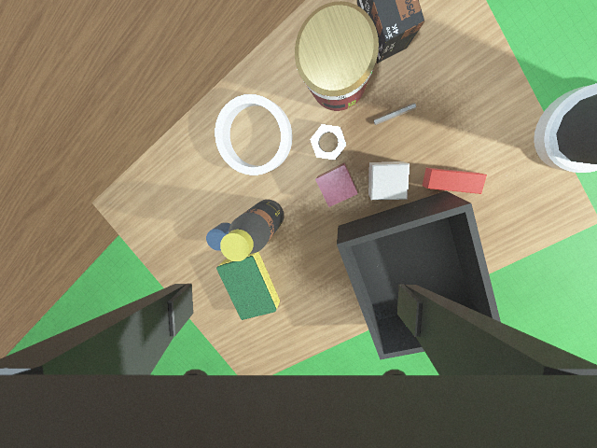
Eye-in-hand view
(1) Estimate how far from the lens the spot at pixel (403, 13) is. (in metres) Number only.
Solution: 0.24
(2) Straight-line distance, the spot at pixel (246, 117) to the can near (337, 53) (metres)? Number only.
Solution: 0.17
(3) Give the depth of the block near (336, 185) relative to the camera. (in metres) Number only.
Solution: 0.33
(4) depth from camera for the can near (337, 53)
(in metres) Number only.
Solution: 0.21
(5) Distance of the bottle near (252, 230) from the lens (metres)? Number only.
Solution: 0.29
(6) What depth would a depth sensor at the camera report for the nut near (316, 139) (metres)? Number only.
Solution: 0.33
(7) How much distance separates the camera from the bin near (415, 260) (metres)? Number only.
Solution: 0.37
